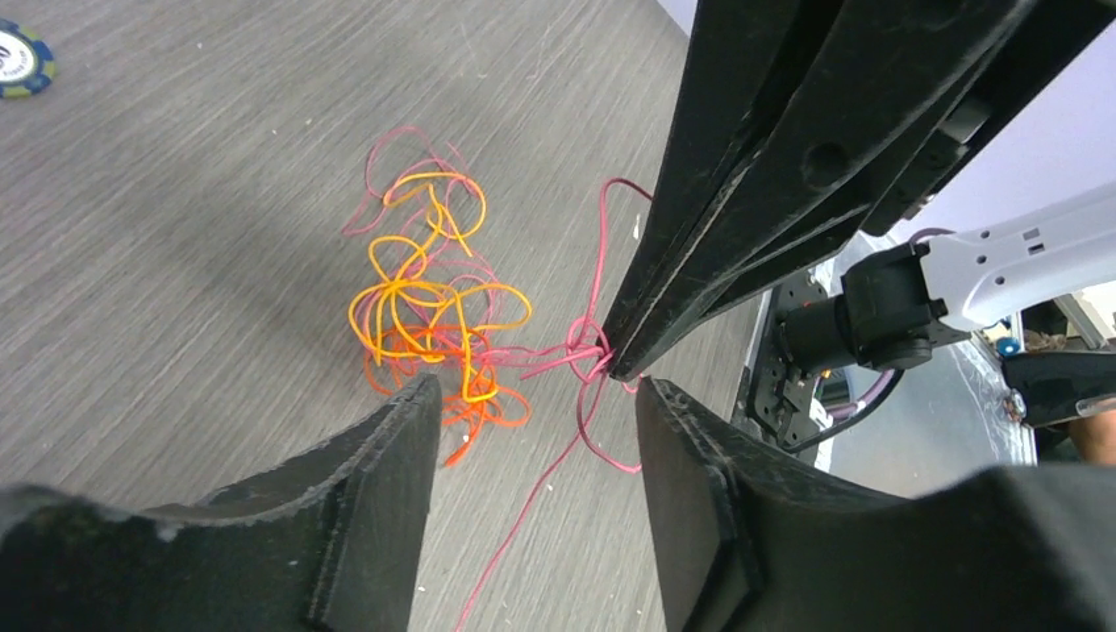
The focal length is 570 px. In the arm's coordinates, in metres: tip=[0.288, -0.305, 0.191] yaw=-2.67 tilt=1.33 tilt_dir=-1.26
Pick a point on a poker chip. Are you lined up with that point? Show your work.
Poker chip: pixel (29, 69)
Going straight down, the gripper lands at: (356, 472)
Offset right in the image ≈ -0.172 m
Offset up in the image ≈ 0.164 m
Image right, in the arm's axes = (cos(yaw), sin(yaw)) = (cos(-2.67), sin(-2.67)) = (-0.891, -0.454)
Image up, in the arm's axes = (-sin(yaw), cos(yaw)) = (0.454, -0.891)
Move = offset right · image right + offset up · image up = -0.172 · (-0.891, -0.454) + 0.164 · (0.454, -0.891) = (0.228, -0.068) m
New position = tip + move = (0.288, -0.305) + (0.228, -0.068) = (0.516, -0.373) m
Distance to move = √(0.228² + (-0.068)²) = 0.238 m
Lined up (within 0.02 m)? 0.238 ≥ 0.02, so no
